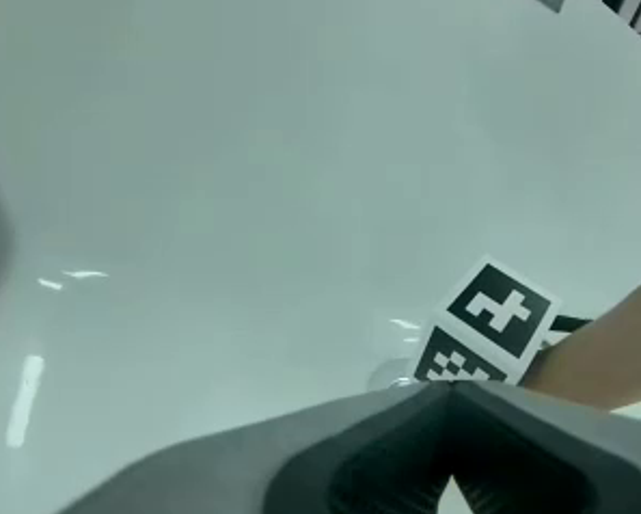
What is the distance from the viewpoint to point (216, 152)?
331mm

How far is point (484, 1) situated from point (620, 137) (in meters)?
0.270

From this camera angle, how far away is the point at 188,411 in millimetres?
426

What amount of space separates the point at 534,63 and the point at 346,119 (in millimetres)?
217

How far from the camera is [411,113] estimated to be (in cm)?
30.3

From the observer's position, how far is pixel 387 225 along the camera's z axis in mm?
364

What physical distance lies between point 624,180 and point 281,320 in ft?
1.695

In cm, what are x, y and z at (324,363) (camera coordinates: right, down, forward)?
(0.1, 13.8, 43.2)

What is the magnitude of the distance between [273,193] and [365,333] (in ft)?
0.681

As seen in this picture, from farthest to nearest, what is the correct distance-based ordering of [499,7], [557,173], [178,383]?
[178,383] > [557,173] > [499,7]

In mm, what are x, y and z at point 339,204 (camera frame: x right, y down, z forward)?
(19, -56, 354)

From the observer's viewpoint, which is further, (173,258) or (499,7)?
(173,258)

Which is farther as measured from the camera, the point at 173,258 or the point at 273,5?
the point at 173,258

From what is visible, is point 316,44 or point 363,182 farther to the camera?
point 363,182

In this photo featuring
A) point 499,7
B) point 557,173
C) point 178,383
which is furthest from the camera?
point 178,383

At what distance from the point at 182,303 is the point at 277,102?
0.819 feet

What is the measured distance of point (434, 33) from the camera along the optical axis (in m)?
0.261

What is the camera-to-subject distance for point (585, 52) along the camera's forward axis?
0.247m

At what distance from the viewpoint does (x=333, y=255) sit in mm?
384

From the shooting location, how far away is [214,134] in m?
0.323

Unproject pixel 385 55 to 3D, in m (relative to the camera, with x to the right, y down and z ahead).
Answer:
(0.049, -0.192, 0.277)

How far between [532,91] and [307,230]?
0.297 meters

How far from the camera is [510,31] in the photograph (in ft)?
0.819
